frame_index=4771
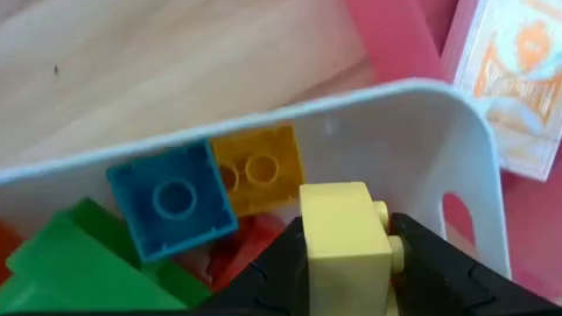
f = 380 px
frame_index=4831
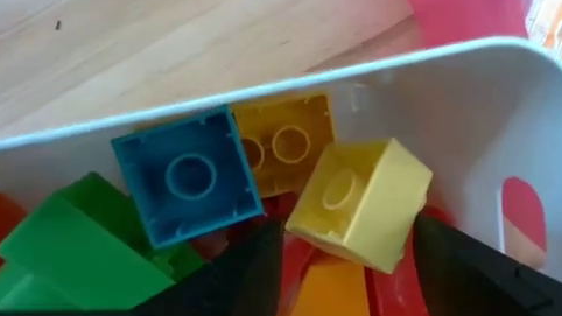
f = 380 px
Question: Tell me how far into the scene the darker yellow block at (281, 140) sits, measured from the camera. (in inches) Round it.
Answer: 5

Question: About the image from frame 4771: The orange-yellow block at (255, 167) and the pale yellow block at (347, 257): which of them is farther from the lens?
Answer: orange-yellow block

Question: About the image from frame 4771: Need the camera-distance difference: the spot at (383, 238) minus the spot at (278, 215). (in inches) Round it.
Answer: -3

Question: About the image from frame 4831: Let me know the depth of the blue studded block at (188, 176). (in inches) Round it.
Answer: 4

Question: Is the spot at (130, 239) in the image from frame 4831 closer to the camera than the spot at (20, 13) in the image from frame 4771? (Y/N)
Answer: Y.

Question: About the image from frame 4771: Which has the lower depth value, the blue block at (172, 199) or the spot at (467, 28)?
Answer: blue block at (172, 199)

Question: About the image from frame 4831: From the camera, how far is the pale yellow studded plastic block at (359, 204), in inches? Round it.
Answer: 4

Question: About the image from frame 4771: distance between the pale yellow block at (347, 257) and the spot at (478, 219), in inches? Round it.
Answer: 2

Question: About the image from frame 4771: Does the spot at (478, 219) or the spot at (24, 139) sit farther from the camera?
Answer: spot at (24, 139)

